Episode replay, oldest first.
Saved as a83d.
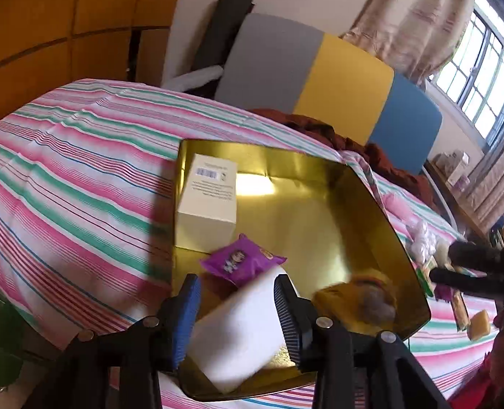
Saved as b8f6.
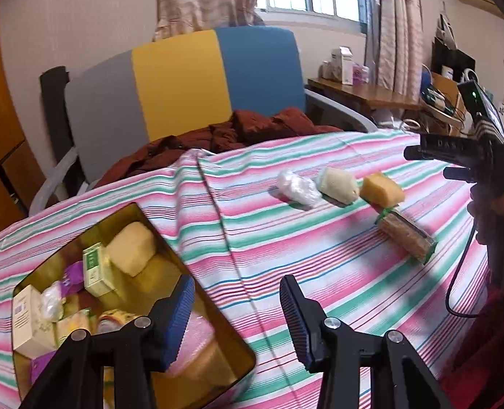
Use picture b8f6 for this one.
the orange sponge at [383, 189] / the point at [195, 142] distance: 67.3 cm
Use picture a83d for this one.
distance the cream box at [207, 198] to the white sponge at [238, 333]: 11.7 cm
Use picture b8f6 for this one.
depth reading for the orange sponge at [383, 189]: 31.8 cm
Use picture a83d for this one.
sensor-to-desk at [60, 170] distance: 22.8 cm
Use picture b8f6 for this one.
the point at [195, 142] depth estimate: 79.9 cm
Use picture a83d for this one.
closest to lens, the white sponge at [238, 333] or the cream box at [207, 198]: the white sponge
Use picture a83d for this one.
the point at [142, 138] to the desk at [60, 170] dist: 14.4 cm
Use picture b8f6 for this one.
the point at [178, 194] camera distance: 38.1 cm
